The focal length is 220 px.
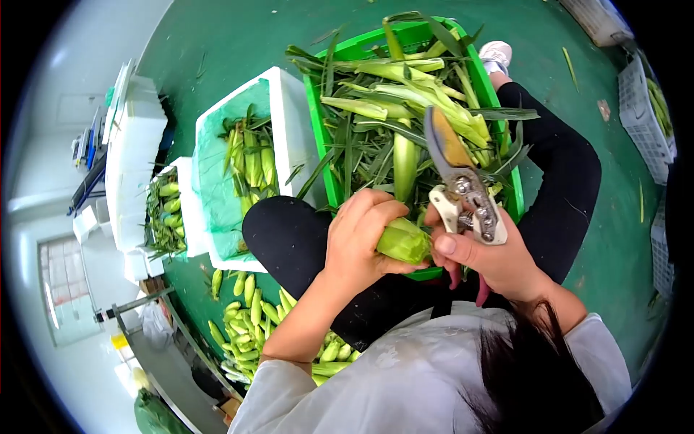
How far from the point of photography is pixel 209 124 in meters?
0.682

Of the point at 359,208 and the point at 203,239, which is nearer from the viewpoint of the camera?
the point at 359,208

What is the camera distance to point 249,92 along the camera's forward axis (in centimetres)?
58.1

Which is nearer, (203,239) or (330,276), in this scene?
(330,276)

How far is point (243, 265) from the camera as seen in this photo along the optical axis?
0.672 m

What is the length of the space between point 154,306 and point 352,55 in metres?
2.614

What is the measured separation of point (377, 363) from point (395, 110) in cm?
44.0

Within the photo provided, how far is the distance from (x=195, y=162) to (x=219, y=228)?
0.274 m

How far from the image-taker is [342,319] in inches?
14.89

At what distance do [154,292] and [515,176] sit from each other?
8.775 ft

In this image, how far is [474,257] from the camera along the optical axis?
0.486 feet

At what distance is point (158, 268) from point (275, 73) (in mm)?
2217

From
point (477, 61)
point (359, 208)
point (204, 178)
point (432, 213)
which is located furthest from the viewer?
point (204, 178)

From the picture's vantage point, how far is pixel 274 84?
0.520 metres

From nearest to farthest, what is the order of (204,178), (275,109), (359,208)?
(359,208)
(275,109)
(204,178)

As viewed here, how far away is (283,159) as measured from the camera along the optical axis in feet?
1.778

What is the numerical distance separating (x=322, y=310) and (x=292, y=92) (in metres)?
0.585

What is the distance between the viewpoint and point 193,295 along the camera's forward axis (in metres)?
1.451

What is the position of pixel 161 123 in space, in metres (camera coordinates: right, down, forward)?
(-1.295, -0.638, 1.079)

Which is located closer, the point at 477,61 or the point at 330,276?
the point at 330,276

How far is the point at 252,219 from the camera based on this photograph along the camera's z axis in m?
0.376

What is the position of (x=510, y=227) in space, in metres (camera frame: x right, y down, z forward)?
(0.141, 0.012, 0.149)

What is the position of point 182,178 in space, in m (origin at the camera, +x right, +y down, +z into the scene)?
(-0.682, -0.147, 0.749)
